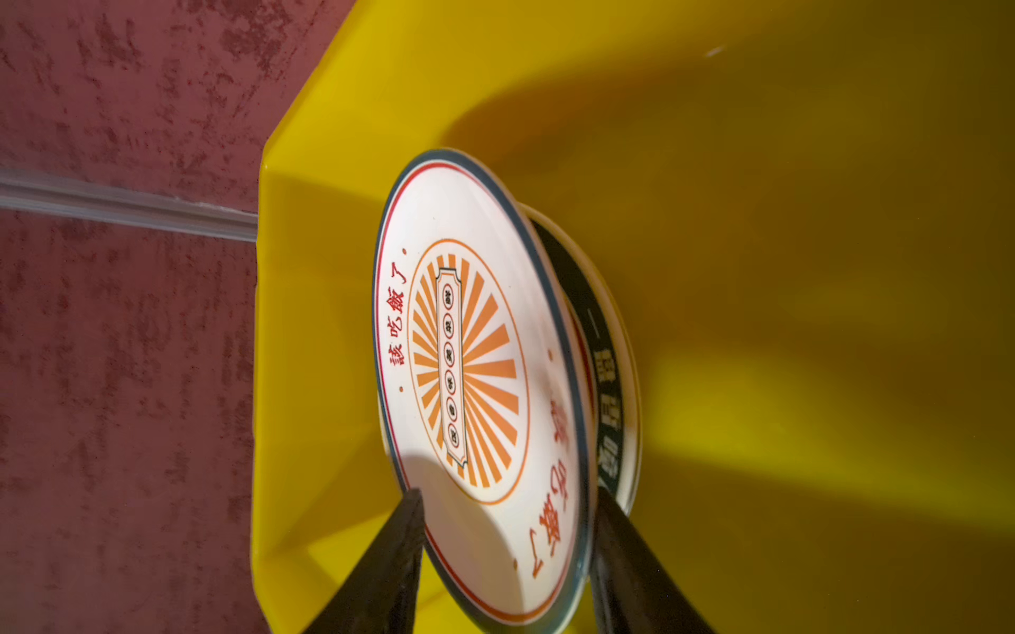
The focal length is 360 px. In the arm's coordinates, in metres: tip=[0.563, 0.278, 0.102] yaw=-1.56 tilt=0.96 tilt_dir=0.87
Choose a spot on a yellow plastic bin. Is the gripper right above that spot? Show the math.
Yellow plastic bin: pixel (822, 503)
Spot straight below the gripper: (532, 496)
Gap right in the image: about 0.058 m
Gap up in the image: about -0.003 m
Image right, in the arm's axes = (cos(yaw), sin(yaw)) = (cos(-1.56), sin(-1.56)) = (0.011, -1.000)
Image up, in the arm's axes = (-sin(yaw), cos(yaw)) = (1.000, 0.011)
Move = gap right * image right + gap up * image up = 0.058 * (0.011, -1.000) + (-0.003) * (1.000, 0.011) = (-0.002, -0.058) m
New position = tip + move = (0.563, 0.278) + (-0.002, -0.058) = (0.561, 0.220) m
Distance to move = sqrt((-0.002)^2 + (-0.058)^2) = 0.058 m
Lined up (within 0.02 m)? 0.058 >= 0.02, so no
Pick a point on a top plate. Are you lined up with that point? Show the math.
Top plate: pixel (484, 412)
Spot straight below the gripper: (532, 496)
Gap right in the image: about -0.029 m
Gap up in the image: about 0.018 m
Image right, in the arm's axes = (cos(yaw), sin(yaw)) = (cos(-1.56), sin(-1.56)) = (0.011, -1.000)
Image up, in the arm's axes = (-sin(yaw), cos(yaw)) = (1.000, 0.011)
Move = gap right * image right + gap up * image up = -0.029 * (0.011, -1.000) + 0.018 * (1.000, 0.011) = (0.018, 0.029) m
New position = tip + move = (0.563, 0.278) + (0.018, 0.029) = (0.581, 0.307) m
Distance to move = sqrt(0.018^2 + 0.029^2) = 0.034 m
Lined up (within 0.02 m)? 0.034 >= 0.02, so no
